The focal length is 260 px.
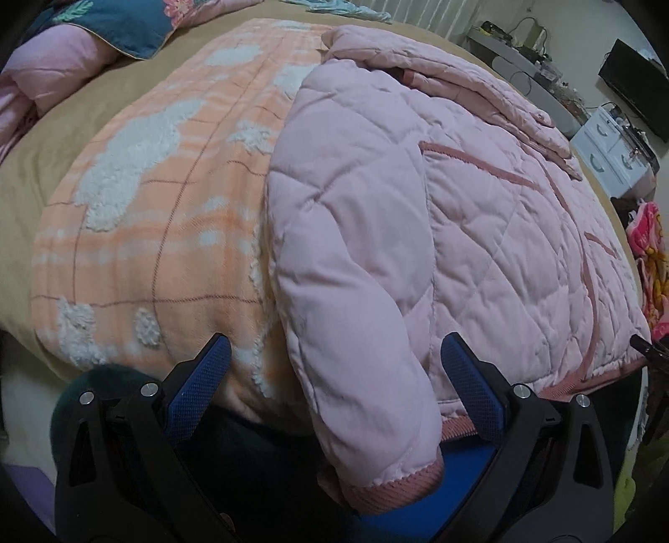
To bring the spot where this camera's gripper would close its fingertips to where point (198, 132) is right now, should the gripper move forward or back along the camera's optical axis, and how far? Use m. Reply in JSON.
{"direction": "forward", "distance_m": 0.028}

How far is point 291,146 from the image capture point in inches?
4.89

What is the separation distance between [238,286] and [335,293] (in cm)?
5.6

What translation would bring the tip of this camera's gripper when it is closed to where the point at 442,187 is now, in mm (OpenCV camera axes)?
(64, -82, 8)

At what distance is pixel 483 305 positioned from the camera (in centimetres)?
12.2

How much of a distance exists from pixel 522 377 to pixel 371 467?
0.124 meters

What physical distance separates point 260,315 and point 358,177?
0.264ft

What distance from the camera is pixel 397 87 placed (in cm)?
21.4

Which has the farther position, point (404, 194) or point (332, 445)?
point (404, 194)

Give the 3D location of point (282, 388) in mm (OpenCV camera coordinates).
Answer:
(-25, 59, 113)

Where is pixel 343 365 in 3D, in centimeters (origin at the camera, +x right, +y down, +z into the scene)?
(0.3, 3.0, 7.3)

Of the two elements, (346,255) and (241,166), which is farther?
(241,166)

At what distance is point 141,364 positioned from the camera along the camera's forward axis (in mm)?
103

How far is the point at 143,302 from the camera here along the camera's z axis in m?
0.105

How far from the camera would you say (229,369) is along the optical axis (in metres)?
0.113

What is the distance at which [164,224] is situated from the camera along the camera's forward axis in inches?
4.65

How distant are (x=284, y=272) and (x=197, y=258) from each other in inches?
2.12

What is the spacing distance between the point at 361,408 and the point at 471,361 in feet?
0.156

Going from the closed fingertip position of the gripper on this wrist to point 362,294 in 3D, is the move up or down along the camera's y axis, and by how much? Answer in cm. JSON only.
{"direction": "up", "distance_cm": 2.5}

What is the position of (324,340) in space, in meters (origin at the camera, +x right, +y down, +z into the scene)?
(-0.003, 0.023, 0.078)

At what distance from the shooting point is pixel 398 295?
0.112 metres

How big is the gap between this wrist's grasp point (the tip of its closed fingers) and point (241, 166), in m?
0.107

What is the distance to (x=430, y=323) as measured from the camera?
11.9cm

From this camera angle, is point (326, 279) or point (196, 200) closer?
point (326, 279)

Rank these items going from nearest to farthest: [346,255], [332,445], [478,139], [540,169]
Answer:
[332,445] < [346,255] < [478,139] < [540,169]

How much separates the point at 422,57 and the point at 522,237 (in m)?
0.249

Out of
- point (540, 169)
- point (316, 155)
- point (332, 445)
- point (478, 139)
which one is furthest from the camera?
point (540, 169)
